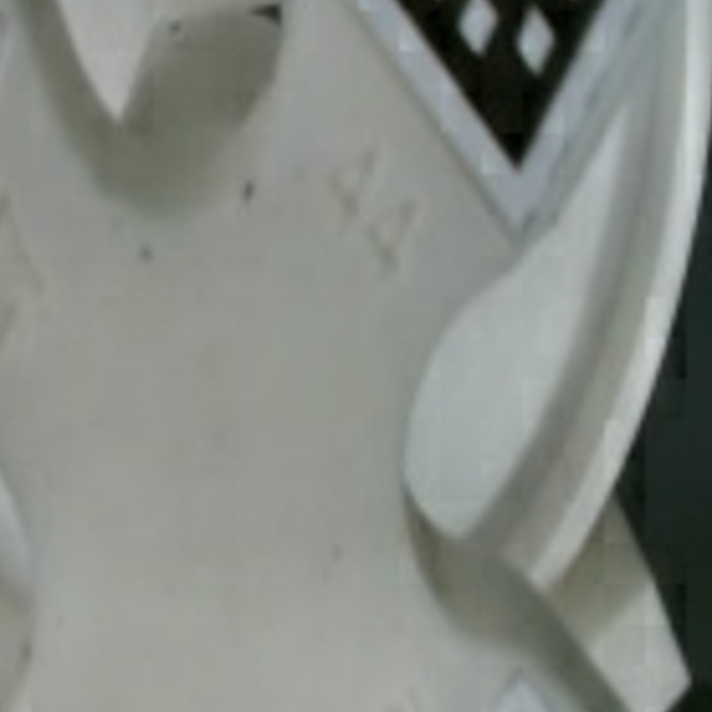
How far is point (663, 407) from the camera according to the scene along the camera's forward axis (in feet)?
0.718

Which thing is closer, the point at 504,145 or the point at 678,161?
the point at 504,145

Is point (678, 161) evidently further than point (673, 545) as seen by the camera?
No

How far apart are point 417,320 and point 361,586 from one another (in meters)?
0.018

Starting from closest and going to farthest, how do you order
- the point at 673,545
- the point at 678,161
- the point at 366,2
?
the point at 366,2
the point at 678,161
the point at 673,545

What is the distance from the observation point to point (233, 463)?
0.081 meters

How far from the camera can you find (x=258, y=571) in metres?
0.084

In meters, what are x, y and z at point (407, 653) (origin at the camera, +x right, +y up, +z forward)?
(0.006, -0.018, 0.089)

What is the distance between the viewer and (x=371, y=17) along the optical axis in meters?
0.073

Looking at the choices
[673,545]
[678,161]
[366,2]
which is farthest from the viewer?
[673,545]

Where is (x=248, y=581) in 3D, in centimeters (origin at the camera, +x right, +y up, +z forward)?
(-1.1, -1.3, 8.5)

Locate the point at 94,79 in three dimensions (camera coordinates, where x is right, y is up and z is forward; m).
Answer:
(-0.059, 0.035, 0.179)

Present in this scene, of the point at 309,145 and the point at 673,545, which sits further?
the point at 673,545

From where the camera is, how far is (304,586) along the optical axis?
0.086m

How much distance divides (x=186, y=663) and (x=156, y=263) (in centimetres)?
2.6

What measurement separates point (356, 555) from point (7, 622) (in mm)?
144

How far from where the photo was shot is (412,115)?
0.075 m

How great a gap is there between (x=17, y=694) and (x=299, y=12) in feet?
0.170

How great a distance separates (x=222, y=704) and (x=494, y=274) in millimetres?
39

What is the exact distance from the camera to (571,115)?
7.7 centimetres

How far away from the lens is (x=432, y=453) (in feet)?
0.685

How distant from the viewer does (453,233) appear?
0.257 ft
